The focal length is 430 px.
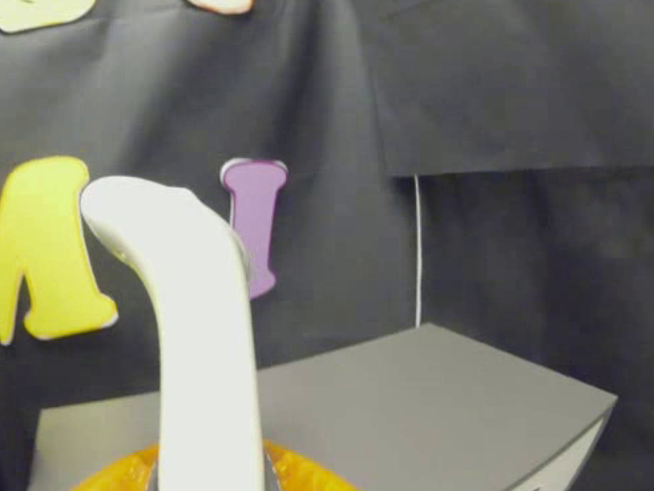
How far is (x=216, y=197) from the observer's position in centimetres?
74.4

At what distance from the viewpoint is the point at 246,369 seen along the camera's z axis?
13.1 cm

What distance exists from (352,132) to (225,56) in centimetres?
30.9

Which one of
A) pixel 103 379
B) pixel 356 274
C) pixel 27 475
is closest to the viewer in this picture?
pixel 27 475

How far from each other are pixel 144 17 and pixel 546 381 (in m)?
0.861

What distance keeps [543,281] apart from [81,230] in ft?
2.609

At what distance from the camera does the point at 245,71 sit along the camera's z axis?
74.6 centimetres

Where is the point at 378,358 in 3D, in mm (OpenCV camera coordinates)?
(66, 152, 499)

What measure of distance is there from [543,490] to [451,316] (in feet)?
2.076

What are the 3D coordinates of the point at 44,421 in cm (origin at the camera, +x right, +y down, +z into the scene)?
(-26.6, 19.8, 31.6)

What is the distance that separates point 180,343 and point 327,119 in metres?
0.803

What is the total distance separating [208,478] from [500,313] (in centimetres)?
82.3

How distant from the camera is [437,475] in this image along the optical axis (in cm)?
27.1

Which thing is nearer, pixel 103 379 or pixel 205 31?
pixel 103 379

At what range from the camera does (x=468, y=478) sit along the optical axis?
26.3cm

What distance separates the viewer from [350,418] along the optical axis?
363 mm

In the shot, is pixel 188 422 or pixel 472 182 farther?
pixel 472 182

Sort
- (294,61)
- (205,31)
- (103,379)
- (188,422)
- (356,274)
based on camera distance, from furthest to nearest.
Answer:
(356,274)
(294,61)
(205,31)
(103,379)
(188,422)

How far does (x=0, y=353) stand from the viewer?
0.231 m

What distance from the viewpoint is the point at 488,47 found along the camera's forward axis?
0.601m

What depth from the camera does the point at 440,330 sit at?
22.96 inches

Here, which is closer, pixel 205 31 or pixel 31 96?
pixel 31 96

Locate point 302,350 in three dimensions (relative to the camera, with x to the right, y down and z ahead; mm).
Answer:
(-47, 254, 886)
